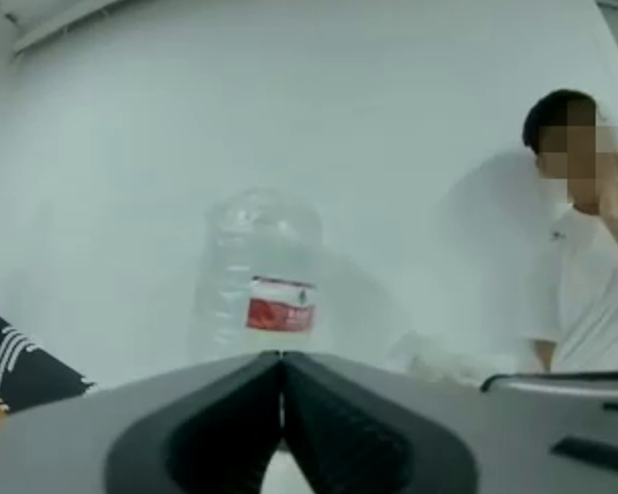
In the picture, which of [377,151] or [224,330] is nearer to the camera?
[224,330]

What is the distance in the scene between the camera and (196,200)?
1.002 meters

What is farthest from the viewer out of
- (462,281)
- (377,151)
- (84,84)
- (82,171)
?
(84,84)

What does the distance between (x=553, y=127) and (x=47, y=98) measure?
2585 mm

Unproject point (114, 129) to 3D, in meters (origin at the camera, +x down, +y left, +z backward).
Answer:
(-0.540, 0.918, -1.211)

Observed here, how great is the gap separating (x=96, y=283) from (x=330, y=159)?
1010mm

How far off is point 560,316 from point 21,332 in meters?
2.027

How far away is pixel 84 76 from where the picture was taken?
4.607 ft

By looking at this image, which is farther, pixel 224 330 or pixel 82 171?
pixel 82 171

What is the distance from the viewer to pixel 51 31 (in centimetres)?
158.4

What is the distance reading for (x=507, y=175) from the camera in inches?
29.46

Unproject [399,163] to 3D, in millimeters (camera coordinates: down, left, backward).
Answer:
(-234, -262, -839)

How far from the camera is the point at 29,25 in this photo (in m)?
1.655

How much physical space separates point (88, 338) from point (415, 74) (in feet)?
5.028

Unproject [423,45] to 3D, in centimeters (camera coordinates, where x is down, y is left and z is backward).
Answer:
(-67.6, -40.9, -88.5)

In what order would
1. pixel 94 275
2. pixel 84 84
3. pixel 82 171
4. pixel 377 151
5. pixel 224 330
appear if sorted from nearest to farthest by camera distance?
pixel 224 330, pixel 377 151, pixel 94 275, pixel 82 171, pixel 84 84

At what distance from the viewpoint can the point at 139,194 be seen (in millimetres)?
1084

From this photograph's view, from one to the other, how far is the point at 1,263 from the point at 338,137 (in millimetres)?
1951

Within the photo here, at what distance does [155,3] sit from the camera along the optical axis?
4.536 feet

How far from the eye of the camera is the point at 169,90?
1160 mm

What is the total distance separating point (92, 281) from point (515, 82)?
1680 mm

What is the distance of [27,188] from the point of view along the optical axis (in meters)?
1.336

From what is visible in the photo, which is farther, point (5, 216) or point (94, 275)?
point (5, 216)
